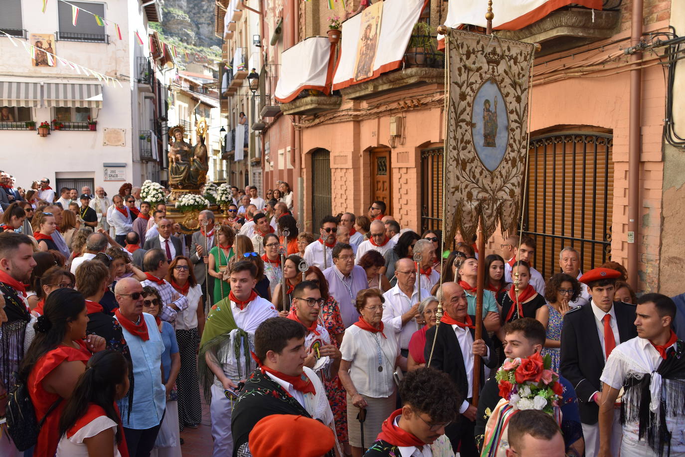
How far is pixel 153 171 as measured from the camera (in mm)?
37875

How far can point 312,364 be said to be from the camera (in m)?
4.64

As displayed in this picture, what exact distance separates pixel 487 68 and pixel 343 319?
10.1ft

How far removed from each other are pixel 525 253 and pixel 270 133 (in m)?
20.5

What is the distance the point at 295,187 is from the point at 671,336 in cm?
1606

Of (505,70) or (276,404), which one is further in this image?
(505,70)

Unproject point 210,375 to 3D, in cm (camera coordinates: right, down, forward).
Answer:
(-106, 119, 518)

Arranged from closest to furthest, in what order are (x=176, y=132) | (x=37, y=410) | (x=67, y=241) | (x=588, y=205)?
(x=37, y=410) < (x=588, y=205) < (x=67, y=241) < (x=176, y=132)

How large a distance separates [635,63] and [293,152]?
13659 millimetres

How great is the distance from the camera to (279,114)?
22.8 m

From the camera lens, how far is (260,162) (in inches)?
1228

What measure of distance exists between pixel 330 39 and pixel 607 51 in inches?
313

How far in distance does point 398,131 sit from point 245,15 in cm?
2489

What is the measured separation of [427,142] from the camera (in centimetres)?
1173

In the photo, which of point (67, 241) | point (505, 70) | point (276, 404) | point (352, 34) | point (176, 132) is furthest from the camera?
point (176, 132)

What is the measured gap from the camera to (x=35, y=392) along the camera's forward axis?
3.52 m

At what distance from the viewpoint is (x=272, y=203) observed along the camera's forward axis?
16.3 metres

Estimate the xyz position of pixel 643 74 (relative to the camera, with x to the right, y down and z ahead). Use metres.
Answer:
(3.27, -1.67, 6.98)

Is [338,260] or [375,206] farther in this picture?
[375,206]

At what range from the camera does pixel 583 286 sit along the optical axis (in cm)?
620

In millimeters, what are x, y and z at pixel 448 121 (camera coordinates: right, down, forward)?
(728, -732, 4414)

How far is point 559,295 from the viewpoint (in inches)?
217

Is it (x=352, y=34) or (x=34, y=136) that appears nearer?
(x=352, y=34)
